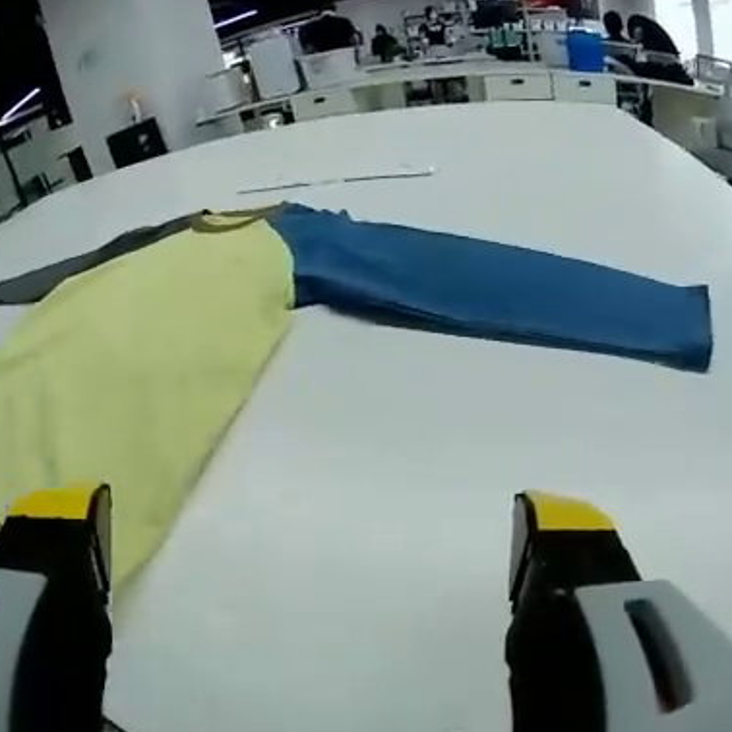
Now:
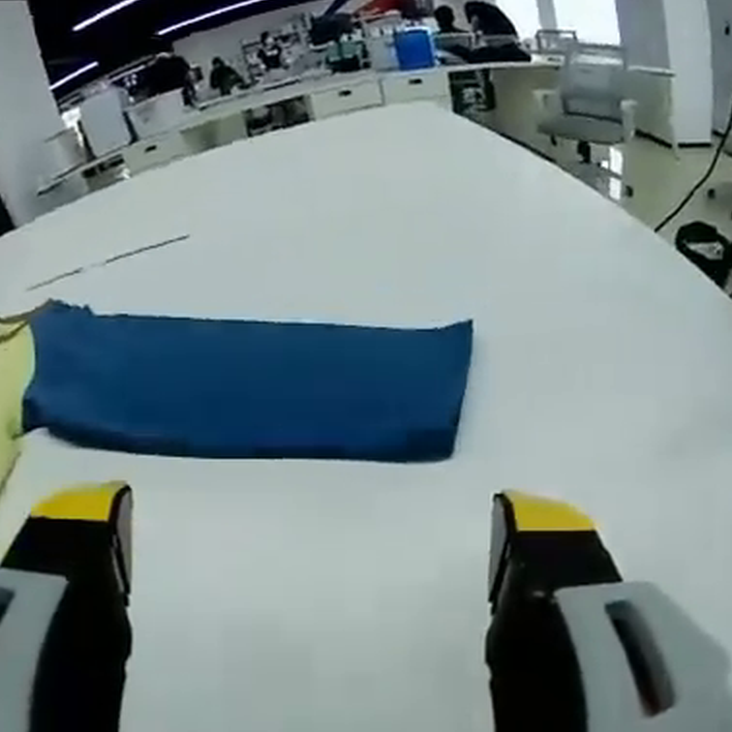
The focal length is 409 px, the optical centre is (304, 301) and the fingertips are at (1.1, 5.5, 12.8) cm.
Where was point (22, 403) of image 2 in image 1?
[293, 279]
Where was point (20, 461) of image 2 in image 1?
[292, 331]
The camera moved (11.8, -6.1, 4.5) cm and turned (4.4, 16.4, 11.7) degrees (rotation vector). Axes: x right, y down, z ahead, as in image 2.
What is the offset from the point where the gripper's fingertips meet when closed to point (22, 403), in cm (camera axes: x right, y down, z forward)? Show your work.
Match in image 1: (293, 279)
Lens distortion: too large to triangulate
Depth ≈ 25.1 cm
Right of the camera ≈ -21.5 cm
Down from the camera ≈ 7.8 cm
Offset = (right, down, depth) − fingertips = (-21.5, 7.8, 25.1) − (1.1, 5.5, 12.8) = (-22.6, 2.3, 12.3) cm
Between the fingers? no
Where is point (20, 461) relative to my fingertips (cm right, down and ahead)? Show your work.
Match in image 1: (292, 331)
Lens distortion: too large to triangulate
Depth ≈ 21.8 cm
Right of the camera ≈ -19.7 cm
Down from the camera ≈ 11.2 cm
Offset = (right, down, depth) − fingertips = (-19.7, 11.2, 21.8) − (1.1, 5.5, 12.8) = (-20.8, 5.7, 9.0) cm
Between the fingers? no
